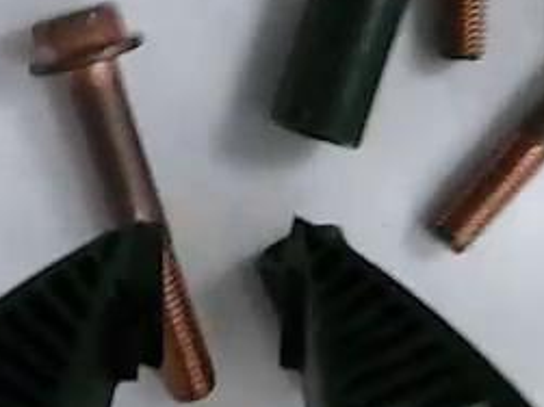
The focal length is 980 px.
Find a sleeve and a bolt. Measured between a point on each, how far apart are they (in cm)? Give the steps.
Sleeve: pixel (343, 48), depth ≈ 17.8 cm
Bolt: pixel (122, 189), depth ≈ 17.3 cm
Offset across the image ≈ 4.7 cm
Depth offset = 17.8 - 17.3 = 0.5 cm
Total distance = sqrt(offset across the image^2 + depth offset^2) = sqrt(4.7^2 + 0.5^2) = 4.7 cm
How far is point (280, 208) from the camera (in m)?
0.190
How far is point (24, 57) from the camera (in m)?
0.179
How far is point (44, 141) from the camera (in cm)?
17.9
